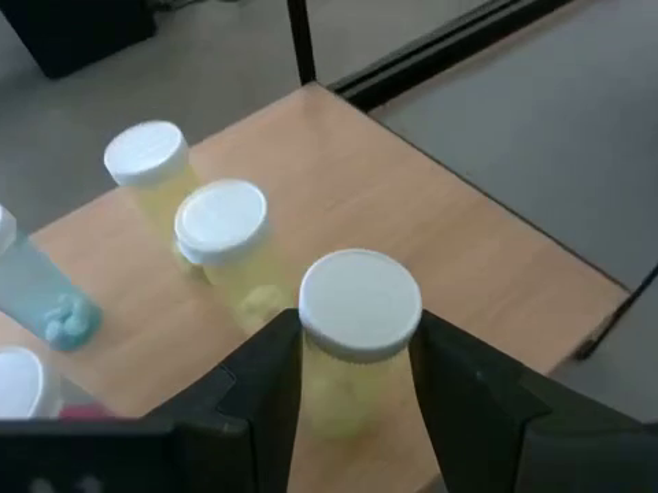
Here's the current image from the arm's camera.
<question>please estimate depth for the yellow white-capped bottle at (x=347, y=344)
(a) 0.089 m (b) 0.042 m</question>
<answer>a</answer>
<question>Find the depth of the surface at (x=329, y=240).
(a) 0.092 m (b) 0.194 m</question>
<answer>b</answer>
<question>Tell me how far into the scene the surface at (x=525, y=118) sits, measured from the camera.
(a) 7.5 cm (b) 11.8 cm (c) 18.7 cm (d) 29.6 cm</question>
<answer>d</answer>
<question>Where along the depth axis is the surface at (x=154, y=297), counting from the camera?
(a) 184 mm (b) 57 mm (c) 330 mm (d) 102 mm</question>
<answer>a</answer>
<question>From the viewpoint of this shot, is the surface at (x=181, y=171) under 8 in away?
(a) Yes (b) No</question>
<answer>a</answer>
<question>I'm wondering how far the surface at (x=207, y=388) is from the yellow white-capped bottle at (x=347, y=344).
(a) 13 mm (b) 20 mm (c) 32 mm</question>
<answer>c</answer>
